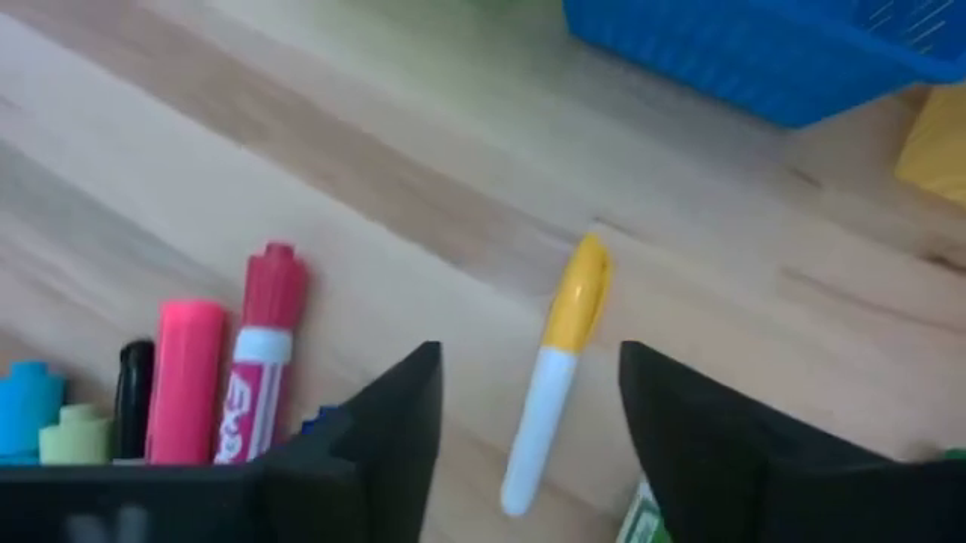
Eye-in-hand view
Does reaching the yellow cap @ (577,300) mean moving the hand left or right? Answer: From what I can see, right.
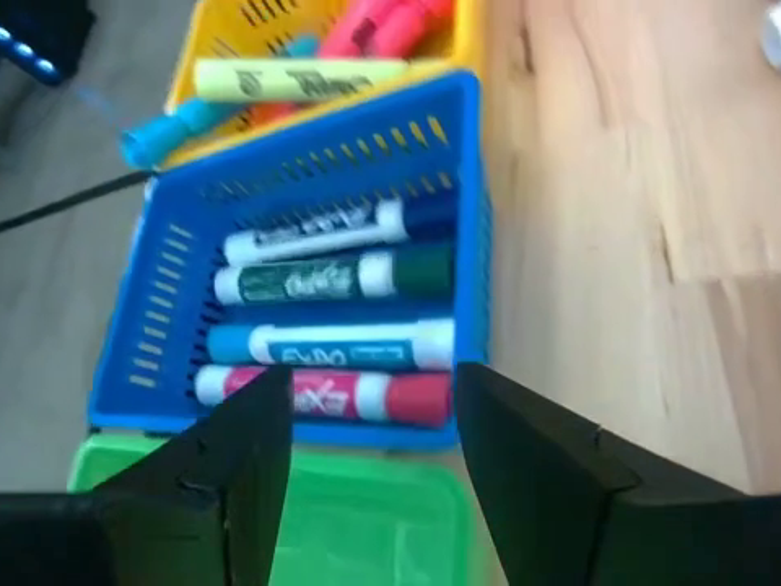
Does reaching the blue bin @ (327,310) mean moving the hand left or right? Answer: From what I can see, left.
